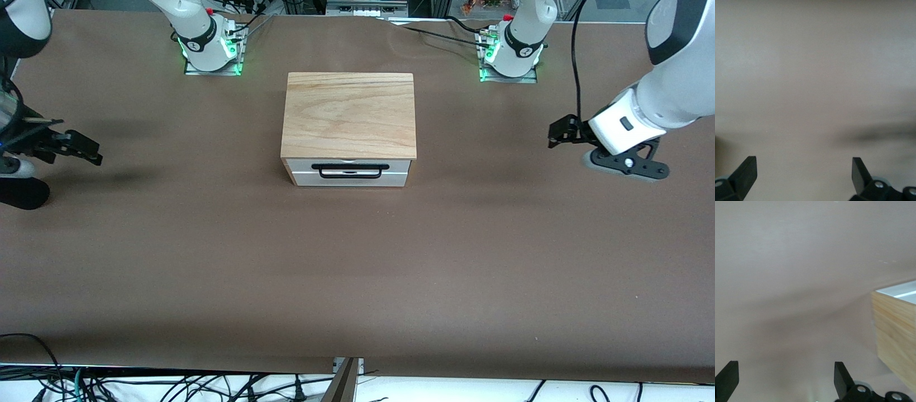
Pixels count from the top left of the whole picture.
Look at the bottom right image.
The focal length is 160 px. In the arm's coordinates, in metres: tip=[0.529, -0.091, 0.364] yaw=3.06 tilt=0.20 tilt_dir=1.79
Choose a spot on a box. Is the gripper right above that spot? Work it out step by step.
Box: at (899, 335)
Going straight down, the gripper lands at: (787, 291)
Error right in the picture ≈ 0.301 m
Error up in the picture ≈ -0.106 m
Picture right, in the arm's axes = (cos(yaw), sin(yaw)) = (cos(3.06), sin(3.06)) = (-0.997, 0.082)
Picture up, in the arm's axes = (-sin(yaw), cos(yaw)) = (-0.082, -0.997)
Move = error right × picture right + error up × picture up = 0.301 × (-0.997, 0.082) + (-0.106) × (-0.082, -0.997) = (-0.291, 0.130) m
New position = tip + move = (0.529, -0.091) + (-0.291, 0.130) = (0.238, 0.039) m
Distance to move = √((-0.291)² + 0.130²) = 0.319 m
Lined up (within 0.02 m)? 0.319 ≥ 0.02, so no
